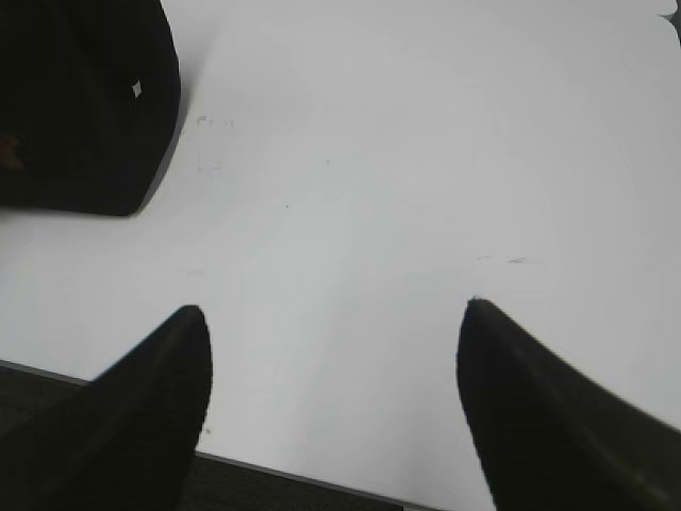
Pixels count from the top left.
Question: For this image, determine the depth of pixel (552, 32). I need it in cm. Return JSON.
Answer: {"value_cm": 47.2}

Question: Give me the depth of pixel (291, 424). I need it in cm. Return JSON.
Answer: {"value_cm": 28.2}

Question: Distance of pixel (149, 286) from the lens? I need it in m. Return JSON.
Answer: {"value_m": 0.321}

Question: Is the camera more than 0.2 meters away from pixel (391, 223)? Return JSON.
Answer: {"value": true}

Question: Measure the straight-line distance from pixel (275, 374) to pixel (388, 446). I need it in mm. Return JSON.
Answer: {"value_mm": 73}

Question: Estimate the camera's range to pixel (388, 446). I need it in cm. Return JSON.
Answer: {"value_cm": 27.8}

